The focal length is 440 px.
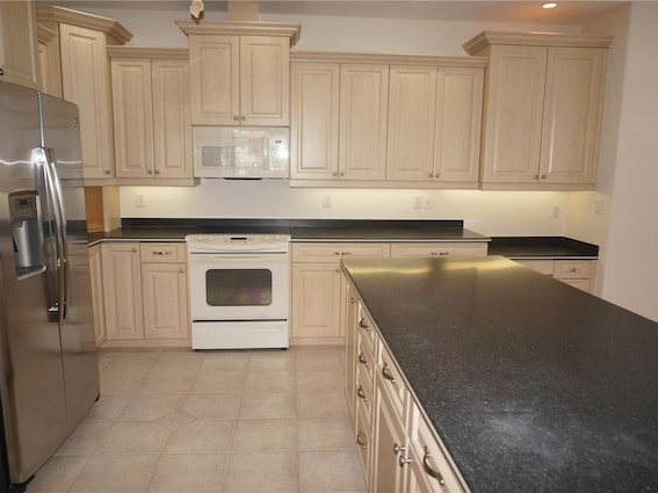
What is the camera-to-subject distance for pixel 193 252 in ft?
11.0

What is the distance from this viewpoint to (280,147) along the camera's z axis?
3.49 m

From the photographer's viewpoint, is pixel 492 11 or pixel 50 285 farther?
pixel 492 11

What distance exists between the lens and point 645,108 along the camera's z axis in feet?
11.2

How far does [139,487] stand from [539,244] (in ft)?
12.1

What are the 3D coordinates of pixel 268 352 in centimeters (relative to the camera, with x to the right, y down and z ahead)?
(-48, 84, 351)

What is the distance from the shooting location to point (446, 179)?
12.1 ft

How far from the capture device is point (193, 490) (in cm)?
199

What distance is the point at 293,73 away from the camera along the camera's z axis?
3453mm

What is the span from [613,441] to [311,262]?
2727mm

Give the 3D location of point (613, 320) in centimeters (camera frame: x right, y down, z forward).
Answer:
(99, 26, 154)

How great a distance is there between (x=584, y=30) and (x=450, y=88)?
1.38 meters

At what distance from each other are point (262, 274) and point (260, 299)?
8.1 inches

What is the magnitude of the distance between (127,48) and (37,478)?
2912 mm

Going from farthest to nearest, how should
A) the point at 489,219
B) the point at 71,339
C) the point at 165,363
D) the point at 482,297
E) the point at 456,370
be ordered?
the point at 489,219 > the point at 165,363 > the point at 71,339 > the point at 482,297 > the point at 456,370

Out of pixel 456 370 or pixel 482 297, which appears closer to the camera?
pixel 456 370

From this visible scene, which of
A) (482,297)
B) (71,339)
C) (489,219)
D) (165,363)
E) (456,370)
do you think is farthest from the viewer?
(489,219)

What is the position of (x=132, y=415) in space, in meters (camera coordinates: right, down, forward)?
(-1.16, 1.00, 2.58)

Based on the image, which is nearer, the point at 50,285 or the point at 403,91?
the point at 50,285

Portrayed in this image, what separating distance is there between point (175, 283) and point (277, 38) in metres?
2.04

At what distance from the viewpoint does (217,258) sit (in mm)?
3358

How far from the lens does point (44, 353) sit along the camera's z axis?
2023mm

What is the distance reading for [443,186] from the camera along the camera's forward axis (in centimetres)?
370
